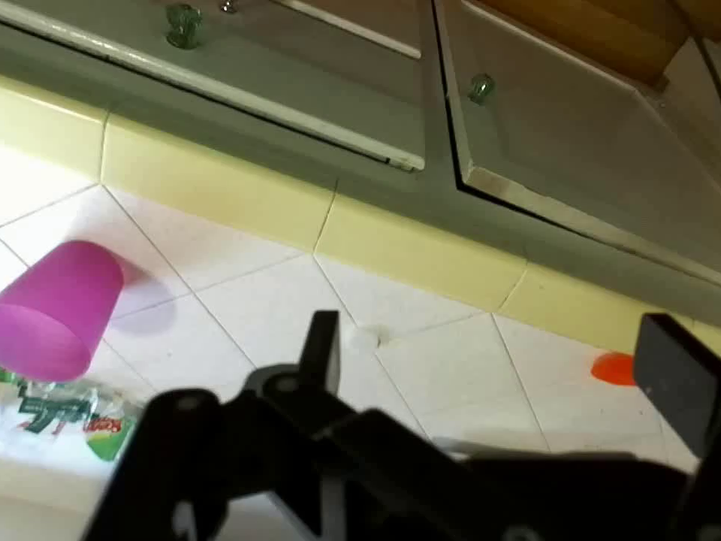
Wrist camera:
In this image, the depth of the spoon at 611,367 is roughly 46.0 cm.
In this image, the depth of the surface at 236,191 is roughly 38.1 cm.
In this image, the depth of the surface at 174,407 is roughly 10.7 cm.
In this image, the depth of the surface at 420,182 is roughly 45.7 cm.
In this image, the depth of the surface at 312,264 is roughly 41.6 cm.
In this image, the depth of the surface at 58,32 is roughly 39.9 cm.
